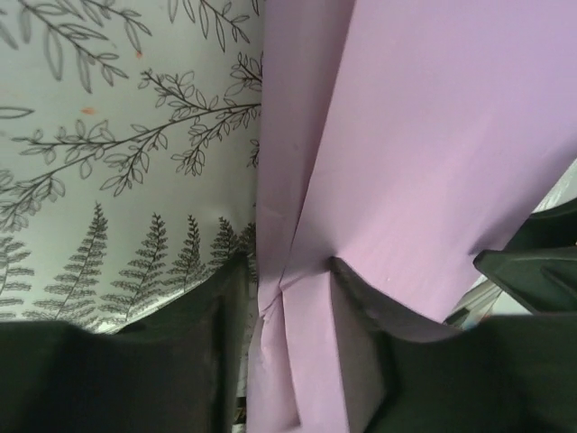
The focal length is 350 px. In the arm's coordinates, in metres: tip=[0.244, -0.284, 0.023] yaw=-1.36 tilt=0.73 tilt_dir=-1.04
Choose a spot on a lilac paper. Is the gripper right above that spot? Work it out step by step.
Lilac paper: pixel (433, 135)
Spot straight below the gripper: (288, 261)
Error right in the picture ≈ 0.066 m
Error up in the picture ≈ 0.043 m
Picture right, in the arm's axes = (cos(yaw), sin(yaw)) = (cos(-1.36), sin(-1.36)) = (0.209, -0.978)
Picture up, in the arm's axes = (-sin(yaw), cos(yaw)) = (0.978, 0.209)
Move = error right × picture right + error up × picture up = 0.066 × (0.209, -0.978) + 0.043 × (0.978, 0.209) = (0.056, -0.056) m
New position = tip + move = (0.244, -0.284) + (0.056, -0.056) = (0.300, -0.340) m
Length of the move = √(0.056² + (-0.056)²) = 0.079 m
Lined up (within 0.02 m)? 0.079 ≥ 0.02, so no
